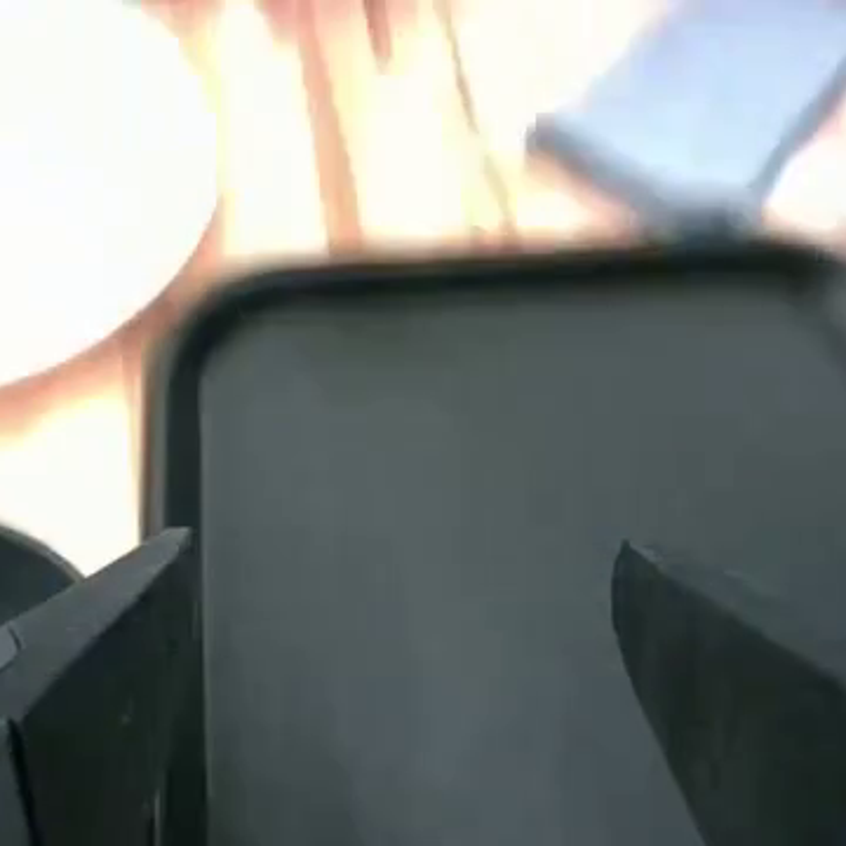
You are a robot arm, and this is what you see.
Question: Is it a move to the right to line the TCP up with the tray at pixel (440, 424)?
Answer: Yep.

Question: how far in front of the tool tip is the tray at pixel (440, 424), along the approach
Answer: 266 millimeters.

